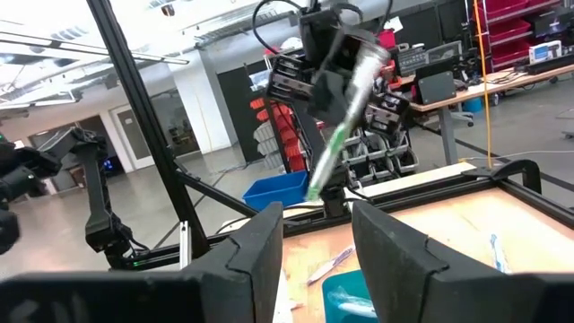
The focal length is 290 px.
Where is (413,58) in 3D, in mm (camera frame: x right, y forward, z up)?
(1547, 3540, 1283)

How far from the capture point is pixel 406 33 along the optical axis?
15.511 ft

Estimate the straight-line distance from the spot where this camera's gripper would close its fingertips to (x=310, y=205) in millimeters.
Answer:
769

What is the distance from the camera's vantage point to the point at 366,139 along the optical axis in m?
2.399

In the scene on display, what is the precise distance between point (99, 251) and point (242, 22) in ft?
16.851

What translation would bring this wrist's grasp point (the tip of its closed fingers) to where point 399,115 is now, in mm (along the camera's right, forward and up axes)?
(137, 274, 82)

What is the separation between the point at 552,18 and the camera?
3.647m

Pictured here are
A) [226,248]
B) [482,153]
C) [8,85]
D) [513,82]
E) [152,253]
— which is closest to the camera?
[226,248]

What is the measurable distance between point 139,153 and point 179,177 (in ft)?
16.717

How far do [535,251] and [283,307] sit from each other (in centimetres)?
40.6

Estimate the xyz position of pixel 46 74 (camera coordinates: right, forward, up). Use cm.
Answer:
(-384.7, 454.8, 140.0)

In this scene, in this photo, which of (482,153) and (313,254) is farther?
(482,153)

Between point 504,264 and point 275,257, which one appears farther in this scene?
point 504,264

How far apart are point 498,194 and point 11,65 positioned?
610.3 cm

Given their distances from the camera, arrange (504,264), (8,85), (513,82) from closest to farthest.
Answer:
1. (504,264)
2. (513,82)
3. (8,85)

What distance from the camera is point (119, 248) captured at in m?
0.790

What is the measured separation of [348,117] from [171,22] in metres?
5.203

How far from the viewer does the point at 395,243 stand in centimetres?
7.1

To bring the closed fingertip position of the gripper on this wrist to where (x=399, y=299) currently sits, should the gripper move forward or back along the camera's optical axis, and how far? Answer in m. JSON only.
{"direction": "back", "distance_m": 0.039}

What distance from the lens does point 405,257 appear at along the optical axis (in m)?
0.066

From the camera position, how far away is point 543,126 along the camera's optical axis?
3.145m

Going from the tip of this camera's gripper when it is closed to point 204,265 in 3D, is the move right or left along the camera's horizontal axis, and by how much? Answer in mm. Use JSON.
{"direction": "left", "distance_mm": 28}

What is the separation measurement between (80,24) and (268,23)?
9.097ft

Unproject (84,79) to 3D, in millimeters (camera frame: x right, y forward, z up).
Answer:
(-3469, 4881, 1425)

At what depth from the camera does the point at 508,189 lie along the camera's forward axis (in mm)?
625

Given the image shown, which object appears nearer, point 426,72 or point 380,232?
point 380,232

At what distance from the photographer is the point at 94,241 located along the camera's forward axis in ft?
2.447
